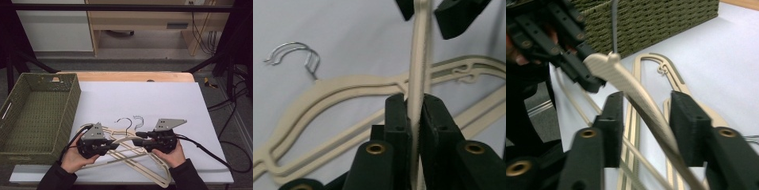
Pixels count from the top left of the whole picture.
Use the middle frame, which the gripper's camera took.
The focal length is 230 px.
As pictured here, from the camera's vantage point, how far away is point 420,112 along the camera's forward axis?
0.299 feet

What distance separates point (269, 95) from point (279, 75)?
0.029 meters

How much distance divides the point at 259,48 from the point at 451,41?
24.9cm

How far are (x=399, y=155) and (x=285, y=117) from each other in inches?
7.09

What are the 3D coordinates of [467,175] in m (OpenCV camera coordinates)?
(0.024, 0.022, 0.061)

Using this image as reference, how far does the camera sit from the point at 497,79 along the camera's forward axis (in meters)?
0.272

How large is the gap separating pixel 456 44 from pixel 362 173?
28.4 centimetres

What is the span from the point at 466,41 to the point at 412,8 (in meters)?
0.189

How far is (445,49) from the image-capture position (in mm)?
301

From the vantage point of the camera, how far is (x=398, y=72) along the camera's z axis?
27.5cm

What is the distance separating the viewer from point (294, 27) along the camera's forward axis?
314 millimetres

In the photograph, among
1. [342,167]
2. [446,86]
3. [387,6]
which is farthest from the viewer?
[387,6]

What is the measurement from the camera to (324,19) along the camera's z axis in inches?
12.91

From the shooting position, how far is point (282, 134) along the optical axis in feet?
0.703

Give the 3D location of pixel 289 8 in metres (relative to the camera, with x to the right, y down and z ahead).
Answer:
(-0.131, -0.125, 0.338)

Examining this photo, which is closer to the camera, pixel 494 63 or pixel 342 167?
pixel 342 167

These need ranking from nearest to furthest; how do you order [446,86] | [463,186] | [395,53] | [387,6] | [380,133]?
[463,186]
[380,133]
[446,86]
[395,53]
[387,6]

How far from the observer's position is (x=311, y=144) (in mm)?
216

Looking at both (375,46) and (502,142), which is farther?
(375,46)

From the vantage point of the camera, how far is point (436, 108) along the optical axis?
0.093 meters

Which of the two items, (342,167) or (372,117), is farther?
(372,117)

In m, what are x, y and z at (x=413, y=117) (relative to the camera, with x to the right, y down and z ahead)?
(0.013, 0.009, 0.090)

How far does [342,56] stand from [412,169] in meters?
0.223
